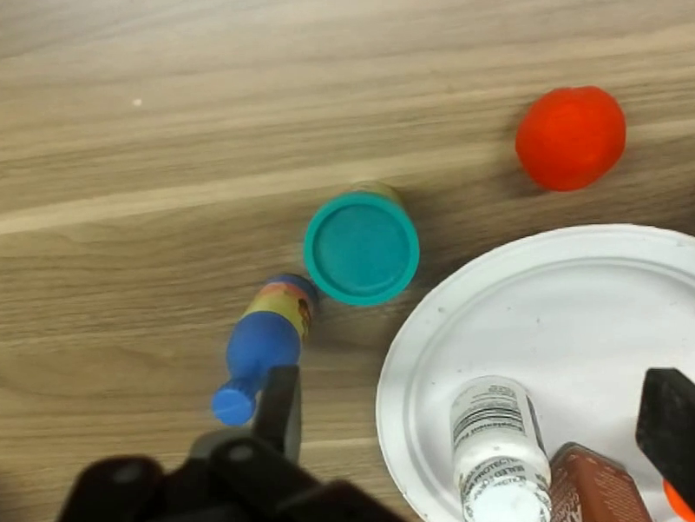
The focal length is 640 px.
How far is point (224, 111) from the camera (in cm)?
31.3
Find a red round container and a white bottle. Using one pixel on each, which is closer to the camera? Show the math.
Red round container: pixel (570, 138), depth ≈ 25.7 cm
White bottle: pixel (498, 440), depth ≈ 29.9 cm
Comparison: 25.7 < 29.9
Closer to the camera: red round container
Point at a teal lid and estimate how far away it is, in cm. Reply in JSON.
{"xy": [362, 250], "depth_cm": 28.0}
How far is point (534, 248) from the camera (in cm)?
30.1
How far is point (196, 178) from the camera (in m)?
0.328
